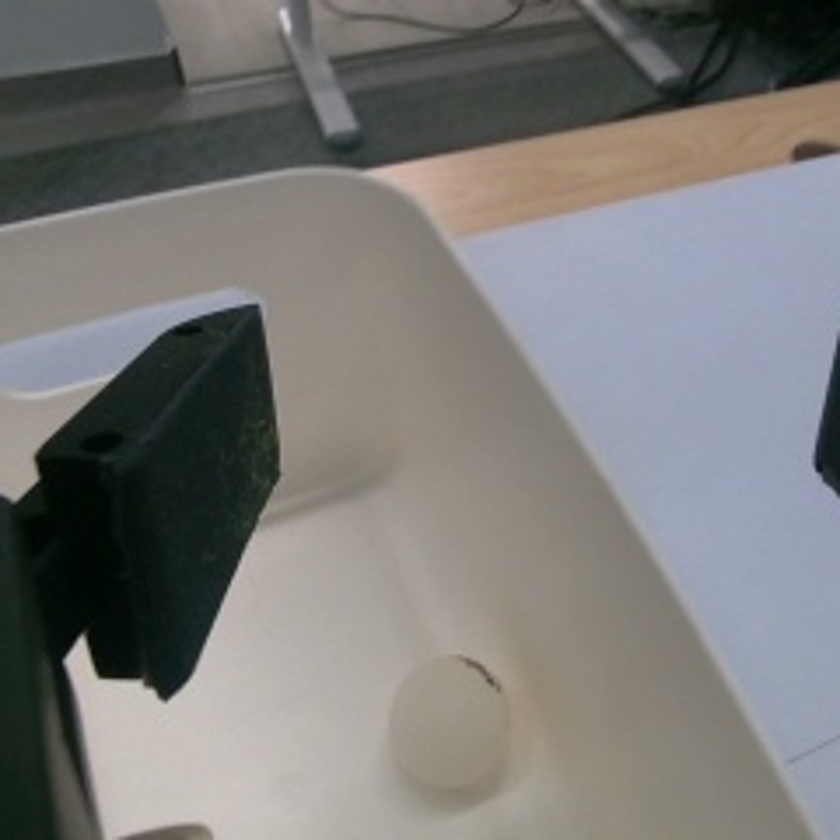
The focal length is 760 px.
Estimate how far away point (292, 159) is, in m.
1.578
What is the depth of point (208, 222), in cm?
22.0
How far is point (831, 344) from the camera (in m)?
0.401
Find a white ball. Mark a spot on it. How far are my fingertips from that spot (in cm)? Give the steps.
Where the fingertips would meet: pixel (533, 387), depth ≈ 10.8 cm
White ball: pixel (453, 708), depth ≈ 27.2 cm
Ahead = object depth - fingertip depth = 27.2 - 10.8 = 16.4 cm
Right of the fingertips ≈ -2.1 cm
Down from the fingertips ≈ 10.8 cm
Total distance = √(ahead² + right² + down²) = √(16.4² + (-2.1)² + 10.8²) = 19.7 cm
